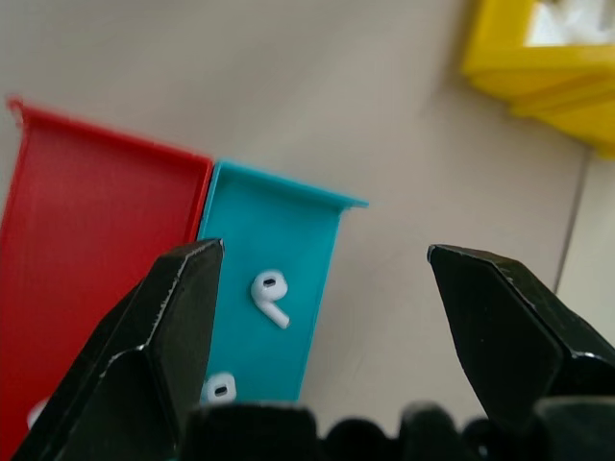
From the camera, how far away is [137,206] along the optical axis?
0.15 metres

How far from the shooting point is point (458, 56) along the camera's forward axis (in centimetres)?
20.9

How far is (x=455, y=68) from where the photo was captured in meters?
0.21

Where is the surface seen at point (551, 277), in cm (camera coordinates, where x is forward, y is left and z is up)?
(24.6, -16.3, -3.1)

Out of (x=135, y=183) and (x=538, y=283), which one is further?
(x=135, y=183)

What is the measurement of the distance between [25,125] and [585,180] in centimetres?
31.6

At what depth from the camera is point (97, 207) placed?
0.473 feet

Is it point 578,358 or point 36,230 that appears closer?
point 578,358

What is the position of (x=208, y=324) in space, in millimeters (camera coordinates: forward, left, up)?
(86, 22, -22)

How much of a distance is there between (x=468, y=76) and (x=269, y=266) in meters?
0.15

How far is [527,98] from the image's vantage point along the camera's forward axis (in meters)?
0.21

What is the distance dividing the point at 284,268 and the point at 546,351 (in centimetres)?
11.7

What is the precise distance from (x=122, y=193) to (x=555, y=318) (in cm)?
14.2

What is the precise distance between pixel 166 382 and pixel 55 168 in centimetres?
11.4

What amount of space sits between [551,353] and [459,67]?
0.634 feet

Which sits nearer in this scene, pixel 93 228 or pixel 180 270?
pixel 180 270

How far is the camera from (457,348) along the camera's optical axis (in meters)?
0.09

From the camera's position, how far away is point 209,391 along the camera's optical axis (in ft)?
0.52

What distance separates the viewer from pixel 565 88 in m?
0.18

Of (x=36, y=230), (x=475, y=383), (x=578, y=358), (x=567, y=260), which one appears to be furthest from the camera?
(x=567, y=260)

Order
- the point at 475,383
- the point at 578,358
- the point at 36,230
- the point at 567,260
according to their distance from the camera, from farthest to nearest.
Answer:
the point at 567,260 → the point at 36,230 → the point at 475,383 → the point at 578,358

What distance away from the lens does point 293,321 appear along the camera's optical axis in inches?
6.74

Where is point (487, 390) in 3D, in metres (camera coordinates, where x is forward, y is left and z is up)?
(0.076, -0.038, -0.033)
